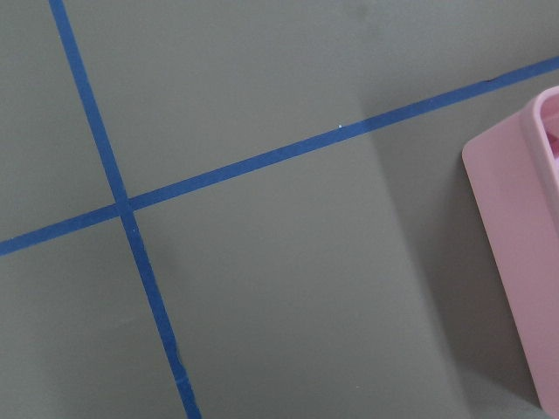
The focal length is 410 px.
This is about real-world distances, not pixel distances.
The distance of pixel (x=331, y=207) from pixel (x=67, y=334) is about 22.1 cm.
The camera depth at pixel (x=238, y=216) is 31.1 cm.
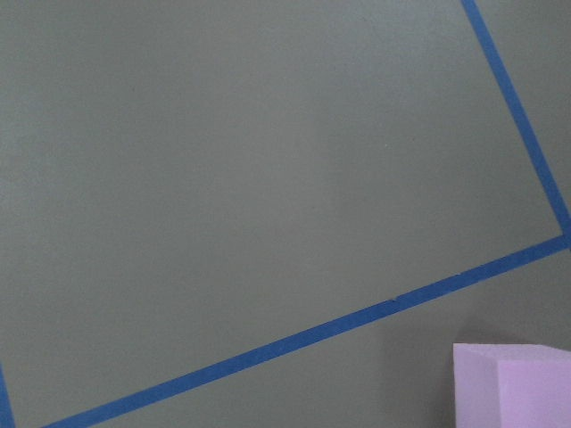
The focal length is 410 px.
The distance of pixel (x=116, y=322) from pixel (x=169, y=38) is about 20.9 cm.
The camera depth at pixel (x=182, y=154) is 29.8 cm.
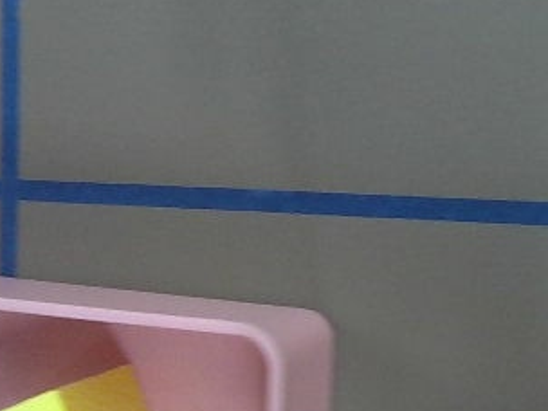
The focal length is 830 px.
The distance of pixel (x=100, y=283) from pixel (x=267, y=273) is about 8.0 cm.
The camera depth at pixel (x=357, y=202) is 35.2 cm.
